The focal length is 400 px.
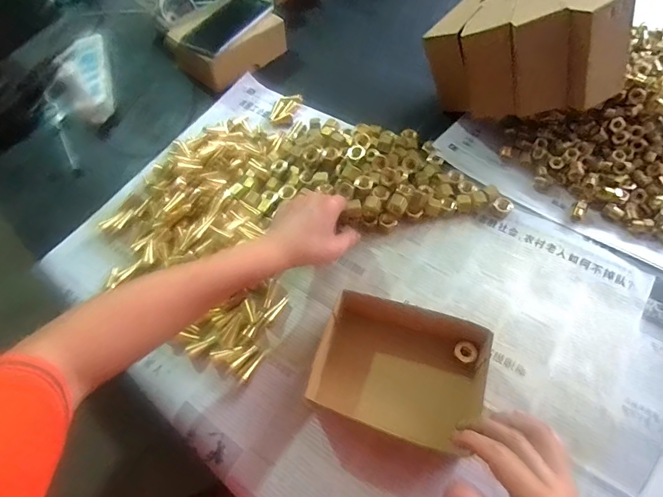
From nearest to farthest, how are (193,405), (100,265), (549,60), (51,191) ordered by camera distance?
(193,405) → (549,60) → (100,265) → (51,191)

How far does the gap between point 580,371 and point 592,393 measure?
0.073 feet

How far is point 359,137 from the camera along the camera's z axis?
21.13 inches

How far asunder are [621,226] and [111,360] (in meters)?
0.582

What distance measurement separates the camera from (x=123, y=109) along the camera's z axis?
0.661 meters

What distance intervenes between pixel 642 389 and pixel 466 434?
0.742 ft

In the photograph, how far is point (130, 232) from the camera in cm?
53.4

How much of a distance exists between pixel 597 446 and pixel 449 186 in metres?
0.318

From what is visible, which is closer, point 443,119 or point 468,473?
point 468,473

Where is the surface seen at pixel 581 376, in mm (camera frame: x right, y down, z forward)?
(254, 130, 405)

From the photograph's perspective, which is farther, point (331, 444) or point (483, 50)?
point (483, 50)

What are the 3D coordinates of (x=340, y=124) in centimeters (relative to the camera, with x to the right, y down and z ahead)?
(1.3, -18.8, 60.2)

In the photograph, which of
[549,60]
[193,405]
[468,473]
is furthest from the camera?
[549,60]

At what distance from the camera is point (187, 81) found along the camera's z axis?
69.6 cm

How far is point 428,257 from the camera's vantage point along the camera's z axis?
1.607ft

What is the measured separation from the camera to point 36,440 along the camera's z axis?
9.53 inches

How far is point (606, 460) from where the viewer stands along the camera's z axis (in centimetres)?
36.8

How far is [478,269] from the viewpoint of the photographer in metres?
0.472

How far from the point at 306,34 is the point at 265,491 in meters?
0.721

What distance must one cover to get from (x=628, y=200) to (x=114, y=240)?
662 mm

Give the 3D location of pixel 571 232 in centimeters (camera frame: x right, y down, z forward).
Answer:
(29.8, -1.9, 49.3)

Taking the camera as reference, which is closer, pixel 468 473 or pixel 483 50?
pixel 468 473

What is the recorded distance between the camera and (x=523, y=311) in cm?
44.4
